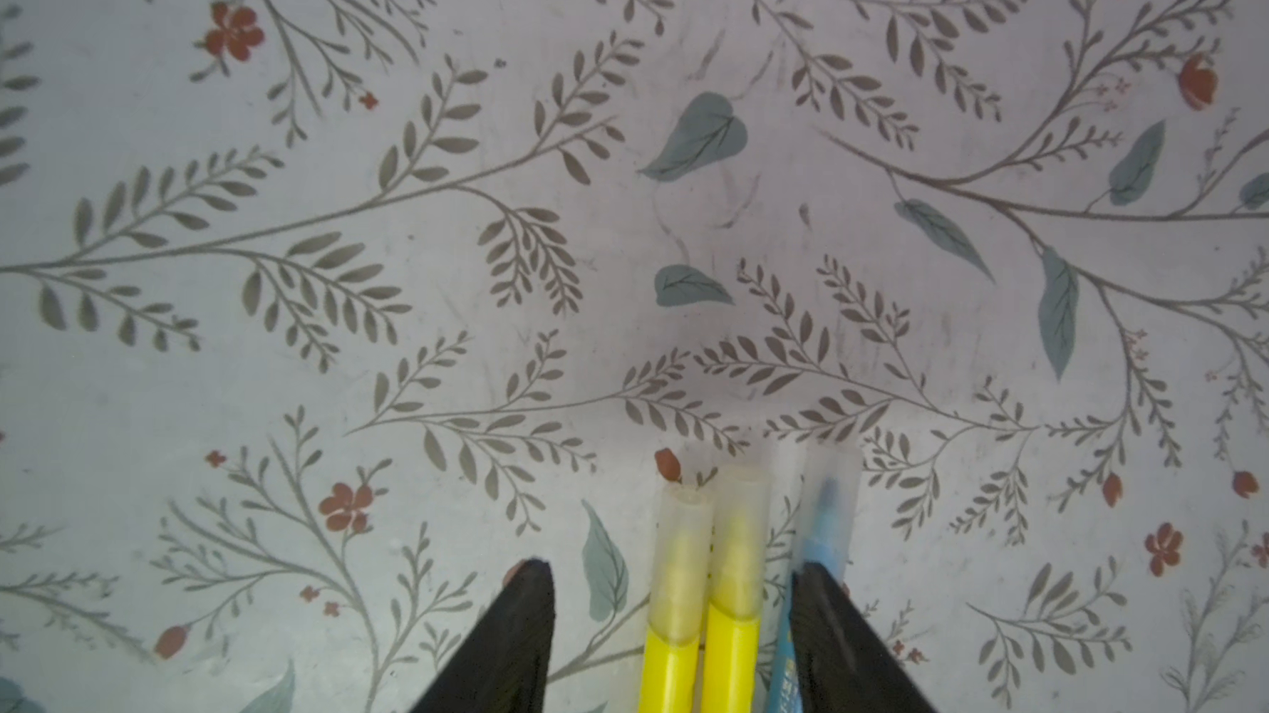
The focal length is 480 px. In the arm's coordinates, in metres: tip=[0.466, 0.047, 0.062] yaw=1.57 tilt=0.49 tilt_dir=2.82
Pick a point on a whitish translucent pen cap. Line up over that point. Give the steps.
Whitish translucent pen cap: at (682, 552)
Spot straight below the gripper: (650, 508)
Gap right in the picture: about 0.008 m
Gap up in the picture: about -0.008 m
Picture right, in the arm's axes = (cos(yaw), sin(yaw)) = (cos(1.57), sin(1.57)) = (0.001, 1.000)
Picture up, in the arm's axes = (-sin(yaw), cos(yaw)) = (-1.000, 0.001)
Move = gap right * picture right + gap up * picture up = 0.008 * (0.001, 1.000) + (-0.008) * (-1.000, 0.001) = (0.008, 0.008) m
Target = tip + move = (0.466, 0.047) + (0.008, 0.008) = (0.474, 0.055) m
Length of the move = sqrt(0.008^2 + 0.008^2) = 0.011 m
Lined up before moving (within 0.02 m)? 0.011 < 0.02, so yes
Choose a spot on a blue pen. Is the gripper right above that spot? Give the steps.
Blue pen: at (782, 707)
Spot straight below the gripper: (650, 508)
Gap right in the picture: about 0.039 m
Gap up in the picture: about -0.055 m
Picture right, in the arm's axes = (cos(yaw), sin(yaw)) = (cos(1.57), sin(1.57)) = (0.001, 1.000)
Picture up, in the arm's axes = (-sin(yaw), cos(yaw)) = (-1.000, 0.001)
Move = gap right * picture right + gap up * picture up = 0.039 * (0.001, 1.000) + (-0.055) * (-1.000, 0.001) = (0.055, 0.039) m
Target = tip + move = (0.466, 0.047) + (0.055, 0.039) = (0.521, 0.086) m
Length of the move = sqrt(0.055^2 + 0.039^2) = 0.067 m
Lined up (within 0.02 m)? 0.067 >= 0.02, so no
